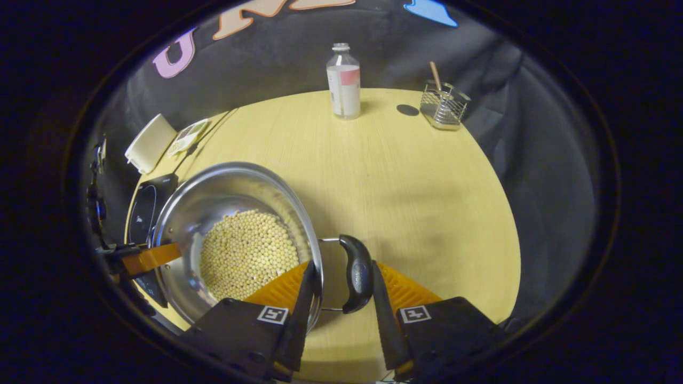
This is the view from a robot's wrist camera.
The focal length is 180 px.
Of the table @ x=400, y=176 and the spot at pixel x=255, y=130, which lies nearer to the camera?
table @ x=400, y=176
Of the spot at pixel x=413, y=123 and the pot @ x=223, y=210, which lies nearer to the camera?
pot @ x=223, y=210
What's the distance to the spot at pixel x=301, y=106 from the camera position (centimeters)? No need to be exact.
39
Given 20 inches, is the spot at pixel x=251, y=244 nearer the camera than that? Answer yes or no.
Yes
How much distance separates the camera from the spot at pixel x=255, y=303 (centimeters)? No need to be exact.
7
